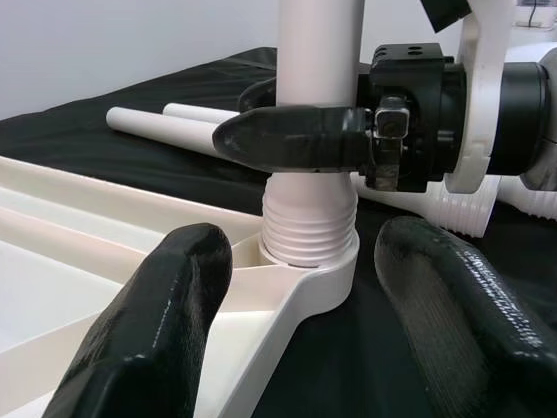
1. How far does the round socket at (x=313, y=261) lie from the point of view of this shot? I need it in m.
The round socket at (x=313, y=261) sits about 0.208 m away.
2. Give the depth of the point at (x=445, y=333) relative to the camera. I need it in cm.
The point at (x=445, y=333) sits about 6.9 cm away.
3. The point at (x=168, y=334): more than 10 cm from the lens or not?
nope
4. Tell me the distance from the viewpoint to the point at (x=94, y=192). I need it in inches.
It's 11.4 in away.
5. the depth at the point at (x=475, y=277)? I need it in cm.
The camera is 6.8 cm from the point at (x=475, y=277).
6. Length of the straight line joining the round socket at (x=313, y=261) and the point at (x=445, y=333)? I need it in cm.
Just about 13.9 cm.
